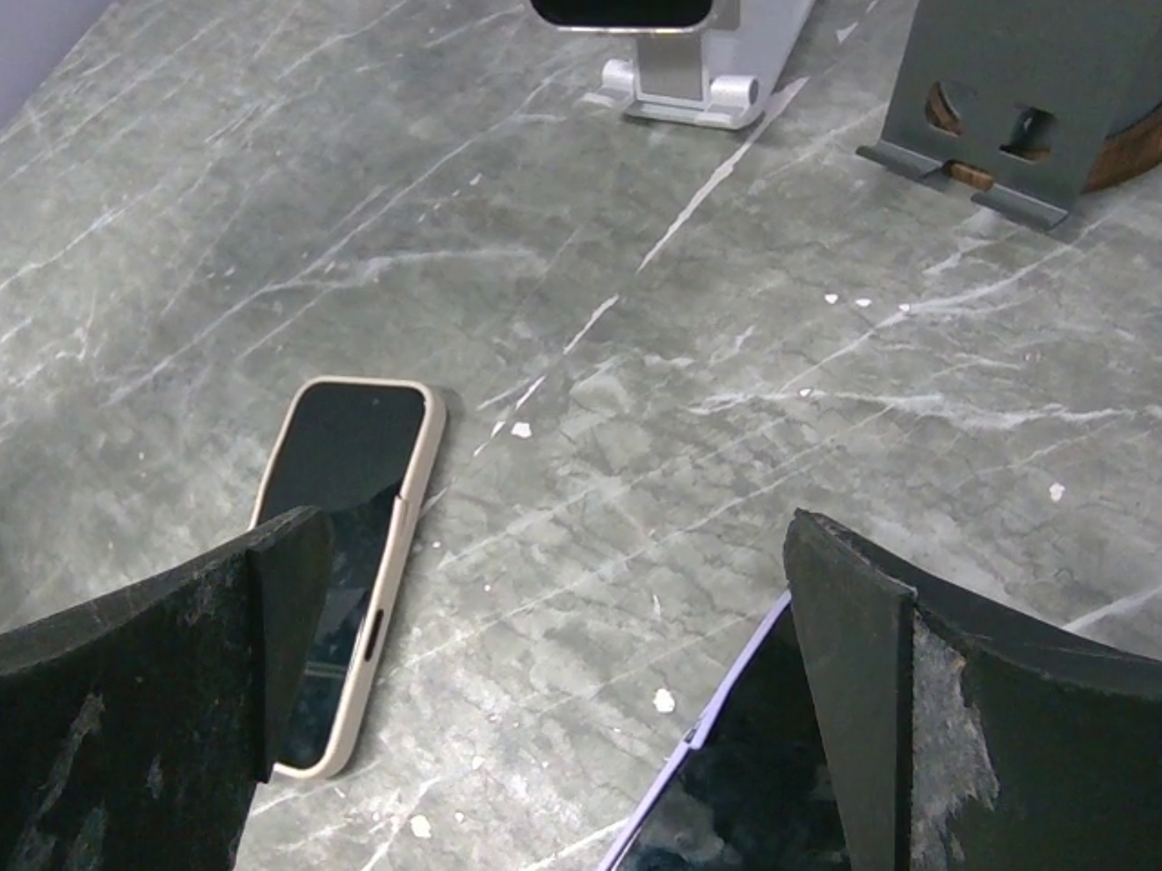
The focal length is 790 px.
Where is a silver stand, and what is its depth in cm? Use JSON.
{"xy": [704, 75], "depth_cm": 29.6}
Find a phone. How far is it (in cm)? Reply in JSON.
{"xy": [360, 433], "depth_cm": 31.7}
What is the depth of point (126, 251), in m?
0.448
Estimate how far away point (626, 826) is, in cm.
23.9
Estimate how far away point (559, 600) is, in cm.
27.3
